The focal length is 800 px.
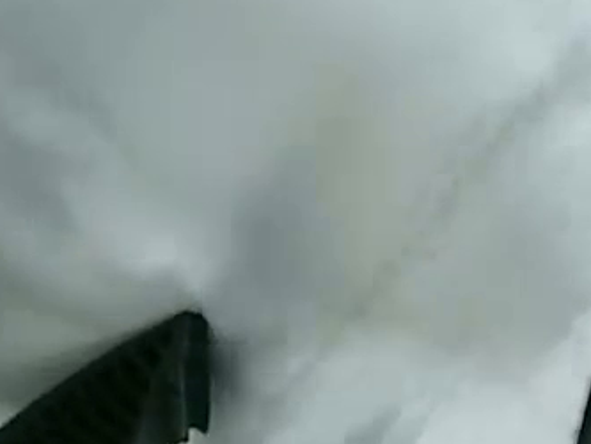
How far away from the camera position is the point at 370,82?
108 mm

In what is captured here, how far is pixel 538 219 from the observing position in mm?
117

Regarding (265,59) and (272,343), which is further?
(272,343)

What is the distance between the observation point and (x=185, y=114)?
0.363ft

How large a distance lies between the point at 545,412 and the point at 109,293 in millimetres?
74

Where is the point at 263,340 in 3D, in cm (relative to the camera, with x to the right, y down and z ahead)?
(-0.5, 1.9, 12.8)

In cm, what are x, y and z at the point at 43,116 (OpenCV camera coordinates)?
(-3.5, -1.5, 11.1)

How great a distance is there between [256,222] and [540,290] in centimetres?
4.4

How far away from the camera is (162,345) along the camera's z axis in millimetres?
122

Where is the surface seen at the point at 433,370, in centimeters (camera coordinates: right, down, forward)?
(2.2, 2.4, 13.0)

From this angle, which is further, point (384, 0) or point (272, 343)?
point (272, 343)

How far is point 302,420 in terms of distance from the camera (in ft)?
0.445

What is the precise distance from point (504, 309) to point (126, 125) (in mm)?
63

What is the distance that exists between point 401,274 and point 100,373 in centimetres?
4.7

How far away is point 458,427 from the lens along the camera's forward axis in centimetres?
13.6

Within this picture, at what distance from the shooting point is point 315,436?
137 millimetres

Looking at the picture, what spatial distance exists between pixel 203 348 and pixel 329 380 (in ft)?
0.071

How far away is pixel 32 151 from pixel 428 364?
7.0 cm

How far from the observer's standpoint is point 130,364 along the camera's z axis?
0.116m

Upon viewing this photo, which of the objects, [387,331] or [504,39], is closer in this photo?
[504,39]

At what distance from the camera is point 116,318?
0.415 feet
